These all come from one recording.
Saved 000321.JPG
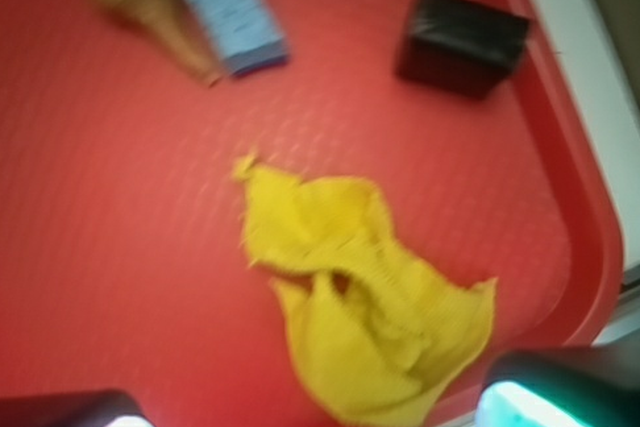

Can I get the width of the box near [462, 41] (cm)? 4.8 centimetres
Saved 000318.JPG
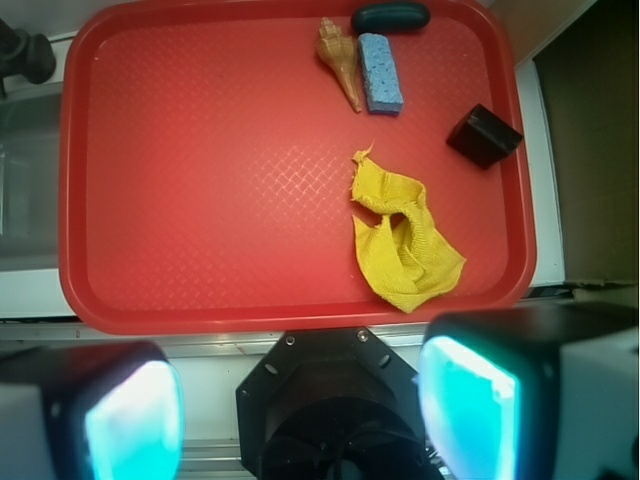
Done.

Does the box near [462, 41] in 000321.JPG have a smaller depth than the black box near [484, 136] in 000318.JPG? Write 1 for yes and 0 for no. 1
